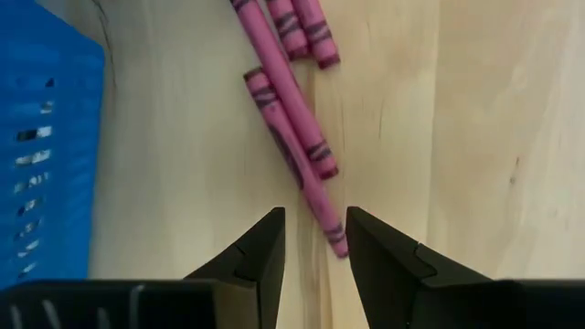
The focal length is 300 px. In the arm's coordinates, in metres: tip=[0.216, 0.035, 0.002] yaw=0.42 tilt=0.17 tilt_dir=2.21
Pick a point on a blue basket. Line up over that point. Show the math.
Blue basket: at (41, 147)
Where the gripper would land: (316, 209)
Gap right in the picture: about -0.080 m
Gap up in the picture: about 0.029 m
Picture right, in the arm's axes = (cos(yaw), sin(yaw)) = (cos(0.42), sin(0.42)) = (0.913, 0.408)
Picture up, in the arm's axes = (-sin(yaw), cos(yaw)) = (-0.408, 0.913)
Move = gap right * picture right + gap up * picture up = -0.080 * (0.913, 0.408) + 0.029 * (-0.408, 0.913) = (-0.085, -0.006) m
Goal = tip + move = (0.216, 0.035) + (-0.085, -0.006) = (0.131, 0.029) m
Distance to move = sqrt((-0.085)^2 + (-0.006)^2) = 0.085 m
Already lined up (within 0.02 m)? 0.085 >= 0.02, so no
